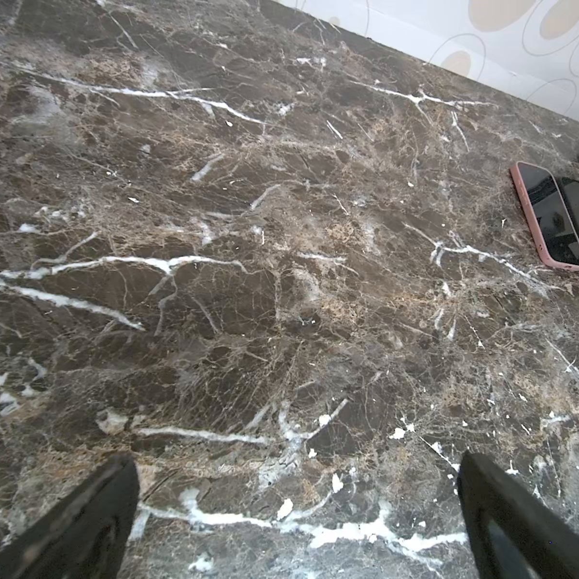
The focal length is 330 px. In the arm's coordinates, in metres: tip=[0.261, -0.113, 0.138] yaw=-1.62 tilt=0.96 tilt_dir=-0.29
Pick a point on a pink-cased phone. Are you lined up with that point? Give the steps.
Pink-cased phone: at (549, 260)
Where the gripper would land if it went straight down: (227, 469)
Error right in the picture ~ 0.368 m
Error up in the picture ~ 0.206 m
Picture right, in the arm's axes = (cos(yaw), sin(yaw)) = (cos(-1.62), sin(-1.62)) = (-0.049, -0.999)
Picture up, in the arm's axes = (-sin(yaw), cos(yaw)) = (0.999, -0.049)
Move = error right * picture right + error up * picture up = 0.368 * (-0.049, -0.999) + 0.206 * (0.999, -0.049) = (0.188, -0.378) m
New position = tip + move = (0.261, -0.113) + (0.188, -0.378) = (0.449, -0.491) m
Length of the move = sqrt(0.188**2 + (-0.378)**2) = 0.422 m
Lined up (within 0.02 m)? 0.422 >= 0.02, so no
